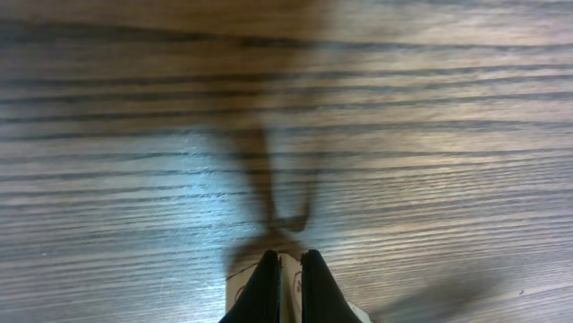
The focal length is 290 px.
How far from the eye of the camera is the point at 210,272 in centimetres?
11.1

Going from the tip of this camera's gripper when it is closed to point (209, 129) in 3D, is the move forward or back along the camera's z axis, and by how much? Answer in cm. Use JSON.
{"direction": "back", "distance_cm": 2.5}

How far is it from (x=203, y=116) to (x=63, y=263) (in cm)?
7.5

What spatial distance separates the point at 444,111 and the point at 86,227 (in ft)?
0.352

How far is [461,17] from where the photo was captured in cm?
6.1

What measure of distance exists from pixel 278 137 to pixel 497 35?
0.056m

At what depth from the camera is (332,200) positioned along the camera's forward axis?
0.309 feet

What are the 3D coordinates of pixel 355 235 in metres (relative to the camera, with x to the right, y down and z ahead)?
(0.026, 0.027, 0.110)

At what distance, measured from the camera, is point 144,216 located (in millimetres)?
86

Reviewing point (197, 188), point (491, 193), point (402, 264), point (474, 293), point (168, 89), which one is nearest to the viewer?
point (168, 89)

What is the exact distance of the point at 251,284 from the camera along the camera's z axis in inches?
2.77

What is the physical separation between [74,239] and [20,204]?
0.059 ft

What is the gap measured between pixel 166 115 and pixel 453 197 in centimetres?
9.8

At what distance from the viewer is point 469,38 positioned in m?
0.065

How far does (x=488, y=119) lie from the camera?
82 millimetres

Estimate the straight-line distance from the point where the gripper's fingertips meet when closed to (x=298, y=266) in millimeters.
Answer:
14

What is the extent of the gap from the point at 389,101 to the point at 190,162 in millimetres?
53

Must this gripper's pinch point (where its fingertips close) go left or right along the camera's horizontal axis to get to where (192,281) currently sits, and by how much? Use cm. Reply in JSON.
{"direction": "left", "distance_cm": 3.6}

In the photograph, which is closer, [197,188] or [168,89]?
[168,89]

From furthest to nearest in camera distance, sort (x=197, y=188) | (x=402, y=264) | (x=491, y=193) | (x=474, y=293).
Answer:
(x=474, y=293), (x=402, y=264), (x=491, y=193), (x=197, y=188)

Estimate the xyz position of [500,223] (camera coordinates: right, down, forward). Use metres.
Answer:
(0.089, 0.026, 0.120)

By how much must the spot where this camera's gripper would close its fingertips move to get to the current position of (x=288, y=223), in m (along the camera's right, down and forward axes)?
(0.001, -0.013, 0.003)

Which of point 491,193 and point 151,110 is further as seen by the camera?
point 491,193

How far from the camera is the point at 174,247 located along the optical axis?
0.098 m

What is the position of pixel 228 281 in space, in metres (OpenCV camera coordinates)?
(-0.024, 0.048, 0.117)

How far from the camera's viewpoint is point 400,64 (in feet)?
0.218

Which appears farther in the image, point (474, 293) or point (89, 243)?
point (474, 293)
